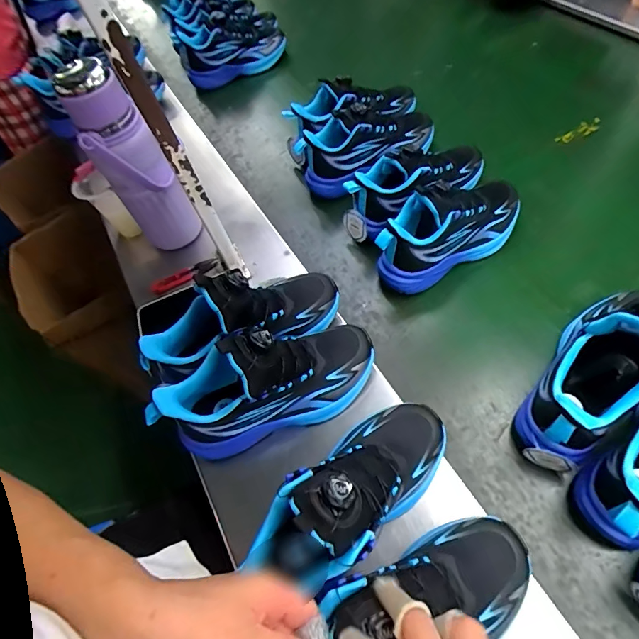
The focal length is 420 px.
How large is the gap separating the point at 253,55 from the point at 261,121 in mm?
192

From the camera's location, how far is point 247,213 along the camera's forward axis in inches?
27.29

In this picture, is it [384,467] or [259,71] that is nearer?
[384,467]

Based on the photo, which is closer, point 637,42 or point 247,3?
point 637,42

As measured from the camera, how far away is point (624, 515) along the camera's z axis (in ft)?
1.076

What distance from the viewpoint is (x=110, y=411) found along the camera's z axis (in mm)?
2119

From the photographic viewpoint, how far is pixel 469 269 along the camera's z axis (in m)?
0.575

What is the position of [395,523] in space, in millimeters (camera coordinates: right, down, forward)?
(75, 201, 416)

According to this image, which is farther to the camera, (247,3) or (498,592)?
(247,3)

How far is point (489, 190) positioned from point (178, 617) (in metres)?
0.580

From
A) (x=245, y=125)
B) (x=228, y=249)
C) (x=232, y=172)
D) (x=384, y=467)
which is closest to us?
(x=384, y=467)

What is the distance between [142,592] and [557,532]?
1.227ft

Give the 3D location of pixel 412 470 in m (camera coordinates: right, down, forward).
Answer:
(0.086, 0.139, 0.386)

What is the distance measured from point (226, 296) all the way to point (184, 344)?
0.110 meters

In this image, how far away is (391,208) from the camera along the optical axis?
57.1 centimetres

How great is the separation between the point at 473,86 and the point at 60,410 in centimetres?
219.0

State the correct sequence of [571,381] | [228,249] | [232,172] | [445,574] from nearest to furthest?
[445,574], [571,381], [228,249], [232,172]

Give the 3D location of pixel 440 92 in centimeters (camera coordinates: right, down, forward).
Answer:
(28.0, -52.8, 95.6)

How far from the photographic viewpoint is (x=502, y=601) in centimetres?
33.2

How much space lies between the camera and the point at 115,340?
1050 mm

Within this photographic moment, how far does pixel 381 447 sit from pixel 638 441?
8.56 inches

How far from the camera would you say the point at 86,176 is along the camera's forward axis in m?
0.652

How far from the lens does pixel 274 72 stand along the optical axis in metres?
0.972
